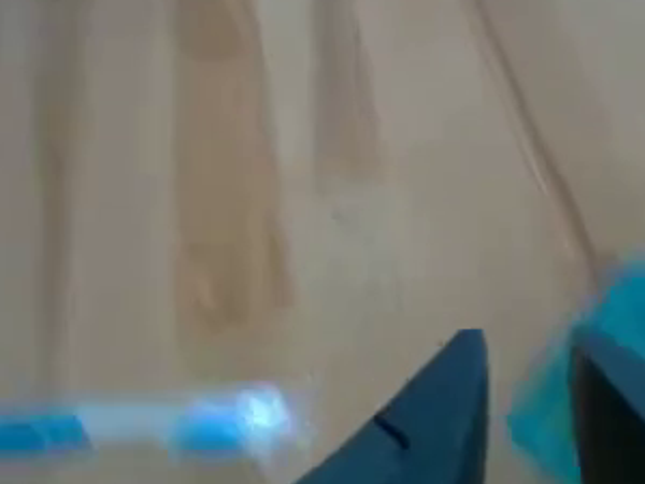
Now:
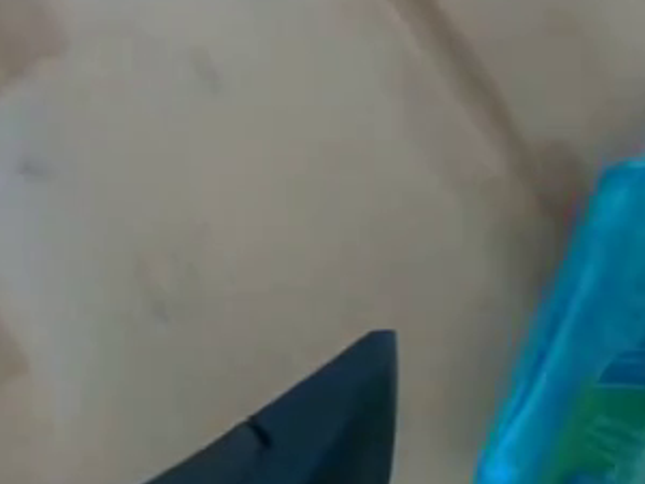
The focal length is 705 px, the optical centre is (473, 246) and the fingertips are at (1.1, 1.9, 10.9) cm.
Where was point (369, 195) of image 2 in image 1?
[502, 259]
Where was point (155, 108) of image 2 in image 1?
[413, 204]
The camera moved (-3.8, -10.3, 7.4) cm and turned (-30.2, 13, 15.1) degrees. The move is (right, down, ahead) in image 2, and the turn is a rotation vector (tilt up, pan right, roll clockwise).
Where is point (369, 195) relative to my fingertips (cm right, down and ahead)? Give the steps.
Same point in image 1: (502, 259)
Lens distortion: small
Without the rotation = (502, 259) rotated by (30.2, -13, -15.1) degrees = (278, -134)
Parallax in y = -134 - 195 = -329 px
Pixels from centre = -134 - 246 = -380 px
Depth = (focal length · move down - pixels from centre · move ahead) / parallax = (705 · (-10.3) - (-380) · 7.4) / (-329) = (-7261.5 - (-2812)) / (-329) = -4449.5 / (-329) = 13.5 cm
Right of the camera = (x - centre x) · depth / focal length = (369 - 473) · 13.5 / 705 = -2.0 cm
Down from the camera = (y - centre y) · depth / focal length = (195 - 246) · 13.5 / 705 = -1.0 cm
Offset = (right, down, depth) - fingertips = (-2.0, -1.0, 13.5) - (1.1, 1.9, 10.9) = (-3.1, -2.9, 2.6) cm
Would closing now pinch that exact spot? no
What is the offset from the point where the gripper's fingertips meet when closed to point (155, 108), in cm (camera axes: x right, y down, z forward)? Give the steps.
Same point in image 1: (413, 204)
Lens distortion: small
Without the rotation = (413, 204) rotated by (30.2, -13, -15.1) degrees = (145, -185)
Parallax in y = -185 - 108 = -293 px
Pixels from centre = -185 - 246 = -431 px
Depth = (focal length · move down - pixels from centre · move ahead) / parallax = (705 · (-10.3) - (-431) · 7.4) / (-293) = (-7261.5 - (-3189.4)) / (-293) = -4072.1 / (-293) = 13.9 cm
Right of the camera = (x - centre x) · depth / focal length = (155 - 473) · 13.9 / 705 = -6.3 cm
Down from the camera = (y - centre y) · depth / focal length = (108 - 246) · 13.9 / 705 = -2.7 cm
Offset = (right, down, depth) - fingertips = (-6.3, -2.7, 13.9) - (1.1, 1.9, 10.9) = (-7.4, -4.6, 3.0) cm
Would closing now pinch that exact spot? no
